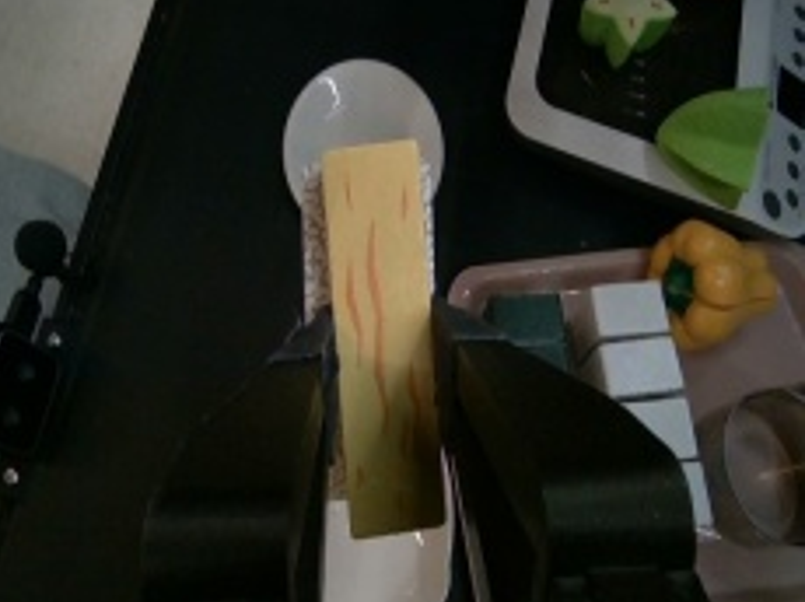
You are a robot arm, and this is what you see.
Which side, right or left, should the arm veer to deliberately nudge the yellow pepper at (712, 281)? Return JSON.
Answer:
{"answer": "right"}
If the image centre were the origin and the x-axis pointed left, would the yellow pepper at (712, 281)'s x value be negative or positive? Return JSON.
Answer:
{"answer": "negative"}
